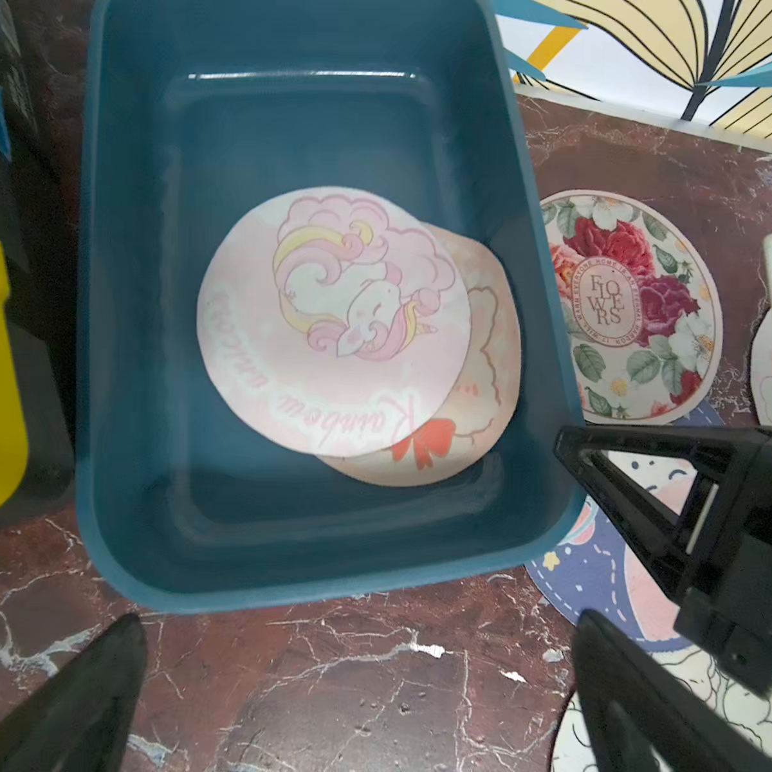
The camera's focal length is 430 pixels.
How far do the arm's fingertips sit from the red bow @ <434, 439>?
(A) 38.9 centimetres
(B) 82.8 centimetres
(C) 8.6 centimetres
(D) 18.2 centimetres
D

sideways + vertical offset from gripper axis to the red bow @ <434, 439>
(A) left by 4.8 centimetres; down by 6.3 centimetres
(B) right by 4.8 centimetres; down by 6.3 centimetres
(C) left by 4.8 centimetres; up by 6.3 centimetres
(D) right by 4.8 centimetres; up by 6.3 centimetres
B

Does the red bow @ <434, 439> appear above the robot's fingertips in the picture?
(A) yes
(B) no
A

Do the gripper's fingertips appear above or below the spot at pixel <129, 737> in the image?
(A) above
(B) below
A

